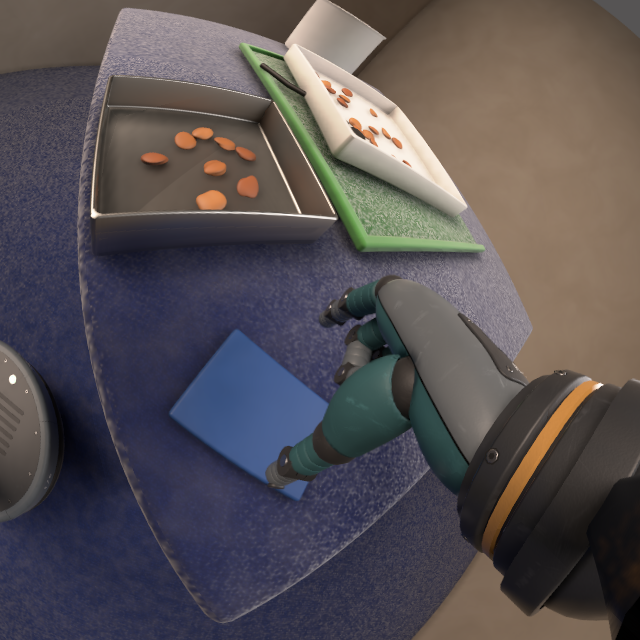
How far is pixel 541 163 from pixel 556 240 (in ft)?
1.655

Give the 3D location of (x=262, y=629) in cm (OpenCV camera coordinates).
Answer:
(-19.5, 105.0, 60.8)

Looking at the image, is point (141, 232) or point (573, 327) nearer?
point (141, 232)

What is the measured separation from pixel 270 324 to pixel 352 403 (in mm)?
176

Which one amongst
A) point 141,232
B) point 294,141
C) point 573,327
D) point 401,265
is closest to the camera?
point 141,232

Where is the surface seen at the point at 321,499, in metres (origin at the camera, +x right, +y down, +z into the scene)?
(0.001, 0.153, 0.223)

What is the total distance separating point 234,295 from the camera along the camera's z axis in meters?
0.256

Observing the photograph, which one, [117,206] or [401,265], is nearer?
[117,206]

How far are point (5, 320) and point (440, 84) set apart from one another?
284.1cm

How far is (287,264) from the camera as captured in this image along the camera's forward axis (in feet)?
1.008

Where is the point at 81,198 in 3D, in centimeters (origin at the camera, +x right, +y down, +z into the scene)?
(-22.4, -11.4, 20.1)

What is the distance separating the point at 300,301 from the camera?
297 millimetres

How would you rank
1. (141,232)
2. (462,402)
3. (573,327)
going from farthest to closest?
(573,327)
(141,232)
(462,402)

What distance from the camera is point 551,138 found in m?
1.230

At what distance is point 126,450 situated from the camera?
159 mm

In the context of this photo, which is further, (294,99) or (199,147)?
(294,99)

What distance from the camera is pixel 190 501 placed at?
0.168m

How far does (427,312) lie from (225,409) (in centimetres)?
16.1

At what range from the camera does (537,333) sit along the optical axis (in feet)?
5.263

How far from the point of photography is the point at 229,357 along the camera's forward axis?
0.221m

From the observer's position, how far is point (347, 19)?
1.800ft

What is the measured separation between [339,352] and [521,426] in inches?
9.77

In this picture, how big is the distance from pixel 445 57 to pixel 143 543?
3202 millimetres
